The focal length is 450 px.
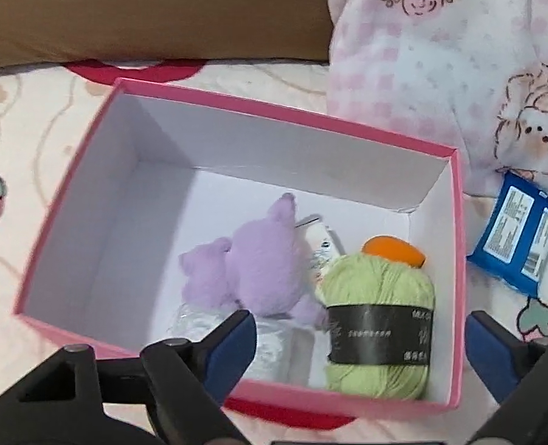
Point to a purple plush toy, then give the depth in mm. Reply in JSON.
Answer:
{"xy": [260, 270], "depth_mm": 348}

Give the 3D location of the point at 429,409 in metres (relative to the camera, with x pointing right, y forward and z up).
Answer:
(0.094, 0.257, -0.119)

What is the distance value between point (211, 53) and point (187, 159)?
0.143m

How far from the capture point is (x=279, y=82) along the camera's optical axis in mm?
490

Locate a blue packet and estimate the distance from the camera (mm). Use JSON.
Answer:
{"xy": [521, 233], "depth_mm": 403}

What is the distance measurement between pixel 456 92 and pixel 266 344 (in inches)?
10.95

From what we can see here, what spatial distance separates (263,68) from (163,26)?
0.412 feet

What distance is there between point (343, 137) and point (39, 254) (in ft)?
0.799

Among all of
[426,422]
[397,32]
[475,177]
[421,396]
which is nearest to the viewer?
[421,396]

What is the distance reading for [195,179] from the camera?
0.432m

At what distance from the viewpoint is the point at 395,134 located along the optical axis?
0.341m

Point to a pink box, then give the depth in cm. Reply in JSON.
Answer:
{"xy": [65, 203], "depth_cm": 30.4}

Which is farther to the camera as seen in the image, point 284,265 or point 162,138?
point 162,138

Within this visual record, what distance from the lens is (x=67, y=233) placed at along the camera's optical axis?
1.022 feet

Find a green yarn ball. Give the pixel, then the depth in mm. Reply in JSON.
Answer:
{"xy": [381, 324], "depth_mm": 300}

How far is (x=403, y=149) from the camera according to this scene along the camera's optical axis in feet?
1.150

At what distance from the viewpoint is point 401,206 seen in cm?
42.2

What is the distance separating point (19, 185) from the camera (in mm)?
415

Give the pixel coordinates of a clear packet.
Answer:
(193, 324)

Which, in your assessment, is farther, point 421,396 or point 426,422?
point 426,422

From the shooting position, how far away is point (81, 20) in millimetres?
440

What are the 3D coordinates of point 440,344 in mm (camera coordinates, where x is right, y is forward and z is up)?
(113, 293, -86)
